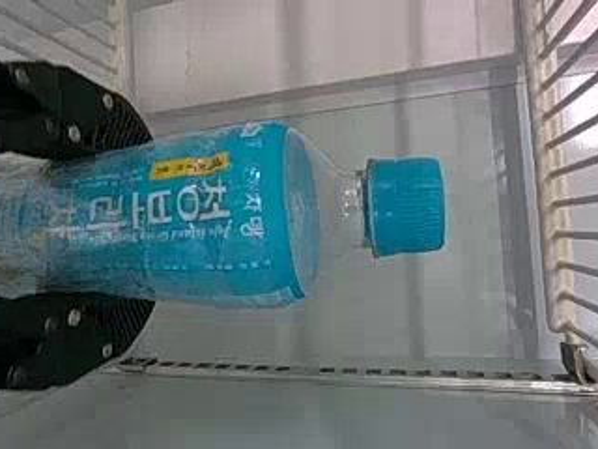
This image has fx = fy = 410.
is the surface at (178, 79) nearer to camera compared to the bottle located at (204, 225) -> no
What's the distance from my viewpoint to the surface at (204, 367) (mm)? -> ~273 millimetres
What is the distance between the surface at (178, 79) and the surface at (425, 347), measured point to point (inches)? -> ~10.2 inches
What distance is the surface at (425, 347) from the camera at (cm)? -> ~26.3 centimetres
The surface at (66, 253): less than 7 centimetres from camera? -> no
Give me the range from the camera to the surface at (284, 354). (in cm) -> ~28.3 centimetres
